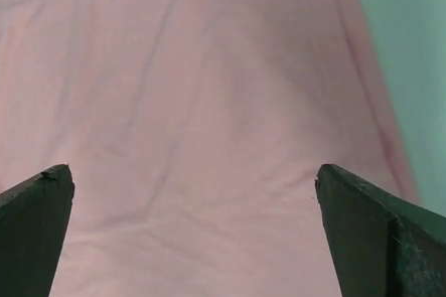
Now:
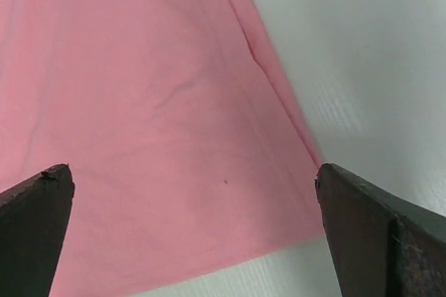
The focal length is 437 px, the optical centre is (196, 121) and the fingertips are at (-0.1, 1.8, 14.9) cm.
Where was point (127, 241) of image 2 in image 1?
[241, 288]
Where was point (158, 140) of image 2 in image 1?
[283, 213]
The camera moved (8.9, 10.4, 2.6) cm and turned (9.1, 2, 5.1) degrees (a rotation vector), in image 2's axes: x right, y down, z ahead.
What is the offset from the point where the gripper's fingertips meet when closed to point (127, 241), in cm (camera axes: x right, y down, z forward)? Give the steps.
Same point in image 1: (241, 288)
Lens distortion: small
With the camera's turn undone = (241, 288) rotated by (-9.1, -2, -5.1) degrees = (247, 368)
Parallax in y = 368 - 241 = 127 px
Pixels from centre = 368 - 121 = 247 px
Depth = (focal length · move down - pixels from centre · move ahead) / parallax = (437 · 10.4 - 247 · 2.6) / 127 = (4544.8 - 642.2) / 127 = 3902.6 / 127 = 30.7 cm
Right of the camera = (x - centre x) · depth / focal length = (127 - 196) · 30.7 / 437 = -4.8 cm
Down from the camera = (y - centre y) · depth / focal length = (241 - 121) · 30.7 / 437 = 8.4 cm
From the fingertips = (right, down, depth) - fingertips = (-4.8, 8.4, 30.7) - (-0.1, 1.8, 14.9) = (-4.7, 6.6, 15.8) cm
Would closing now pinch that exact spot? no
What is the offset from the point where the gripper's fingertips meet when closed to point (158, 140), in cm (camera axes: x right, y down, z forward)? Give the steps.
Same point in image 1: (283, 213)
Lens distortion: small
With the camera's turn undone = (283, 213) rotated by (-9.1, -2, -5.1) degrees = (282, 280)
Parallax in y = 280 - 140 = 140 px
Pixels from centre = 280 - 121 = 159 px
Depth = (focal length · move down - pixels from centre · move ahead) / parallax = (437 · 10.4 - 159 · 2.6) / 140 = (4544.8 - 413.4) / 140 = 4131.4 / 140 = 29.5 cm
Right of the camera = (x - centre x) · depth / focal length = (158 - 196) · 29.5 / 437 = -2.6 cm
Down from the camera = (y - centre y) · depth / focal length = (140 - 121) · 29.5 / 437 = 1.3 cm
From the fingertips = (right, down, depth) - fingertips = (-2.6, 1.3, 29.5) - (-0.1, 1.8, 14.9) = (-2.5, -0.5, 14.6) cm
Would closing now pinch that exact spot? no
